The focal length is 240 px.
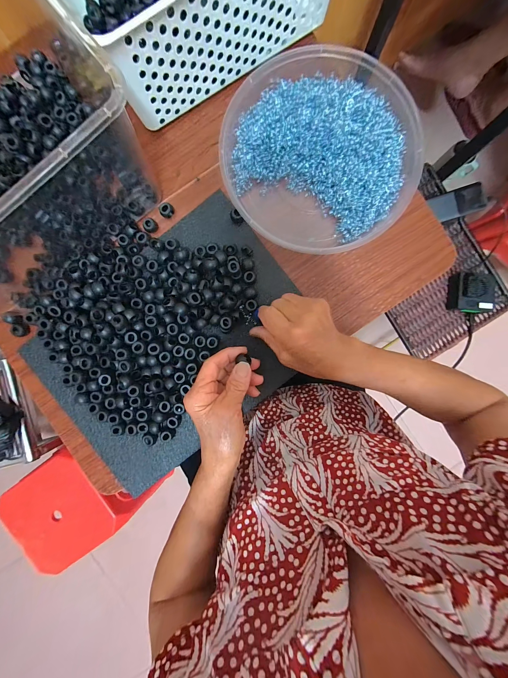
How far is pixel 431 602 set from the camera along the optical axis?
0.428 feet

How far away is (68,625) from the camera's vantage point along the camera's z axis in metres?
1.404

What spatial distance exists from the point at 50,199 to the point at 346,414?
0.497 meters

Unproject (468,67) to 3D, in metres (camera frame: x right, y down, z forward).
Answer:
(0.578, -0.732, 0.648)

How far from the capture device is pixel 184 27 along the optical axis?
22.9cm

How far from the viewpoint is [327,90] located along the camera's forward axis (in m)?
0.277

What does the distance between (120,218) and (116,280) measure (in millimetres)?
78

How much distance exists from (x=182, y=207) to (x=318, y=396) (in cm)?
33.3

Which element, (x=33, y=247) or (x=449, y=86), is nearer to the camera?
(x=33, y=247)

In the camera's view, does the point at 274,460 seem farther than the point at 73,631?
No

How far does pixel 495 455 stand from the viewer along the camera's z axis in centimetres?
21.8

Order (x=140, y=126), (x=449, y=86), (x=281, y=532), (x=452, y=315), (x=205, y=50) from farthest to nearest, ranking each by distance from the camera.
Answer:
(x=449, y=86)
(x=452, y=315)
(x=140, y=126)
(x=205, y=50)
(x=281, y=532)

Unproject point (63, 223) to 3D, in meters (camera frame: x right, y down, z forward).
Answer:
(-0.241, -0.145, 0.303)

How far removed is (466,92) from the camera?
0.668 m

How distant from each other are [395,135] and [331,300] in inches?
7.94

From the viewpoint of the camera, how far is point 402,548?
0.586ft

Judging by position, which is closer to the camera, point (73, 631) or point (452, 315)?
point (452, 315)

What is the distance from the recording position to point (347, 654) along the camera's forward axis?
0.134m

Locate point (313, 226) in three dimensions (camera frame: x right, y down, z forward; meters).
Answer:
(0.080, -0.151, 0.322)

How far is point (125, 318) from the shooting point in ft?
0.930

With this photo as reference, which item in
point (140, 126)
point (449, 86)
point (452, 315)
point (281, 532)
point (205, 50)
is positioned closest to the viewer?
point (281, 532)

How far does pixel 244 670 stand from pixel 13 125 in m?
0.582

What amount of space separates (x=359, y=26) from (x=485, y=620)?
103.5 centimetres
